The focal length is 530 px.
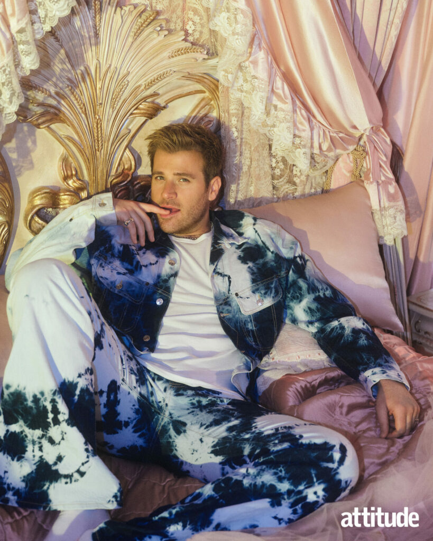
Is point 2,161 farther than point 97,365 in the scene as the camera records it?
Yes

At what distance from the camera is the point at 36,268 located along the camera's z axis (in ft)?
4.67

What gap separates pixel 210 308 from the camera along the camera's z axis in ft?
6.16

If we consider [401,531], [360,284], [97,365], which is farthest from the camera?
[360,284]

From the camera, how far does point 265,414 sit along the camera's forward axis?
5.25ft

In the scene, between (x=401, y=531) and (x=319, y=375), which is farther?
(x=319, y=375)

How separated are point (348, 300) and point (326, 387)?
0.34 m

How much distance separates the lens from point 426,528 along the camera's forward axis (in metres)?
1.30

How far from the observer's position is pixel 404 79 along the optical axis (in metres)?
2.48

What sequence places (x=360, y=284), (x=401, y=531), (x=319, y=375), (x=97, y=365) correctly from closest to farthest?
(x=401, y=531) < (x=97, y=365) < (x=319, y=375) < (x=360, y=284)

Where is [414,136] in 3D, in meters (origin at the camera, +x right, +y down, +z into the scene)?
(0.94, -0.64, 2.52)

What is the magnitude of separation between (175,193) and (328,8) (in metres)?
0.97

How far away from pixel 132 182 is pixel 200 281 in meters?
0.61

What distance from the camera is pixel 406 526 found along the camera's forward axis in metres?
1.29

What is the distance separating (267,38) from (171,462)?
1625mm

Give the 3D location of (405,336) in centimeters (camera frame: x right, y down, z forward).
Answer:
(87, 30, 246)

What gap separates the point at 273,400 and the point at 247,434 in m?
0.29

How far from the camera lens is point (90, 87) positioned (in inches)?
81.7

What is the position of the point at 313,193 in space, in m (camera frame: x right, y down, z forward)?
(0.46, -0.37, 2.55)

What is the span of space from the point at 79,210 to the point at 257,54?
96 centimetres

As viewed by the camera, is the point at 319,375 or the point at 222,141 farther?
the point at 222,141

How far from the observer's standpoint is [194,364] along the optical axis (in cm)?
173

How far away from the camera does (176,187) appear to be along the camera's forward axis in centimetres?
201
